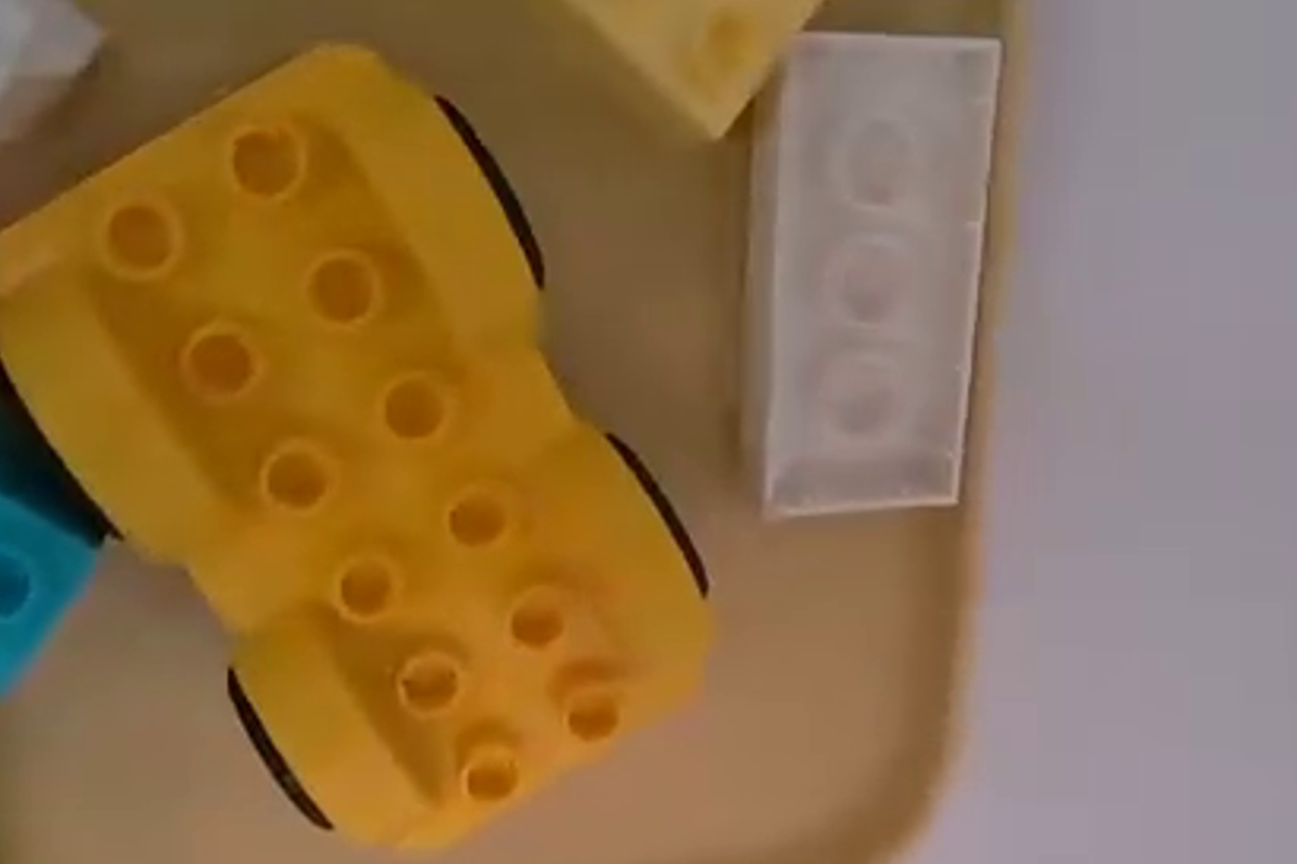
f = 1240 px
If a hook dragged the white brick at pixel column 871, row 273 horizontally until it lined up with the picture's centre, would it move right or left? left
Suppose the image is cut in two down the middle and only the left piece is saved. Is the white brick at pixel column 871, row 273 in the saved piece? no
